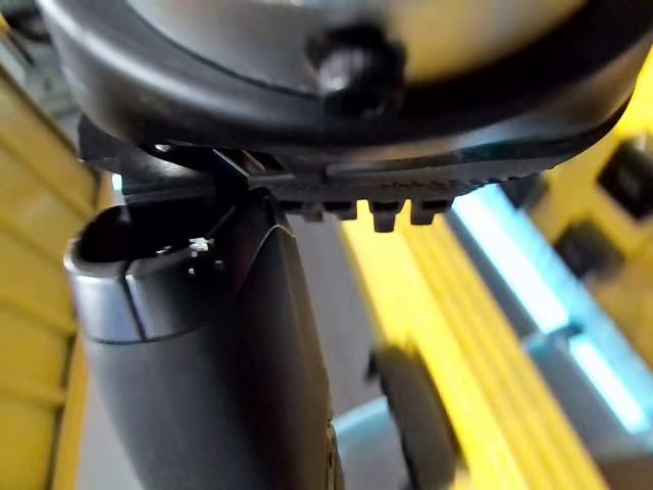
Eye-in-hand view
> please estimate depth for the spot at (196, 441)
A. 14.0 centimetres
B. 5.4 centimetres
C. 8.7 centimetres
B
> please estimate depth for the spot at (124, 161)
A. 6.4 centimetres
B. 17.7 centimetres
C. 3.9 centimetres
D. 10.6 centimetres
A
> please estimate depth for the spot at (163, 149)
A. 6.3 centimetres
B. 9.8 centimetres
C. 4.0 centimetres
A
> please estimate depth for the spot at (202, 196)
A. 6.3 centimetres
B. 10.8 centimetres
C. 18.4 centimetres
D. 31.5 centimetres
A
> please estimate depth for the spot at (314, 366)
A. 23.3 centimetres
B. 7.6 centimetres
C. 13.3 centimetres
B
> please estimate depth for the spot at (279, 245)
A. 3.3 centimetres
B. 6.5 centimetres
B
